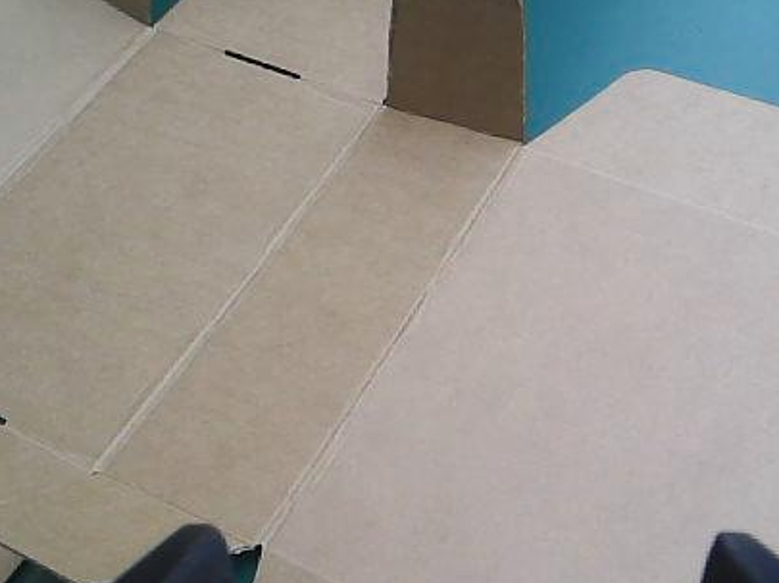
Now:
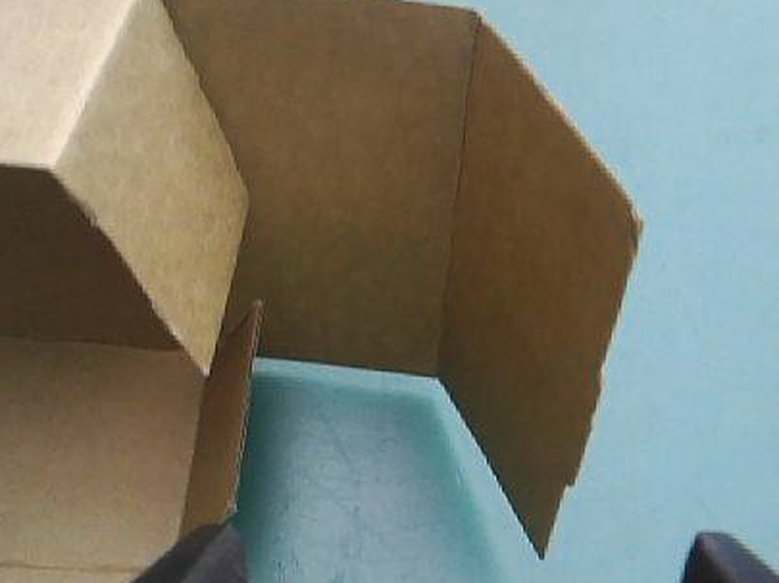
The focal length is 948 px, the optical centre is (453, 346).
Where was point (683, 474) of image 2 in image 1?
out of view
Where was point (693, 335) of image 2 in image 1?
out of view
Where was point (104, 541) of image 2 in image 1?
[512, 493]
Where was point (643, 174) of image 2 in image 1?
out of view
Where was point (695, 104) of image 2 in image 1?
out of view
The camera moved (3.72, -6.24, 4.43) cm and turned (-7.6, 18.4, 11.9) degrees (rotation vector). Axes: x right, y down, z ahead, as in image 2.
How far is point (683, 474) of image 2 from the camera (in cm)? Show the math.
In image 1: out of view, so can't triangulate
Depth ~ 44.0 cm
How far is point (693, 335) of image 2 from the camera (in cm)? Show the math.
In image 1: out of view, so can't triangulate
Depth ~ 47.0 cm
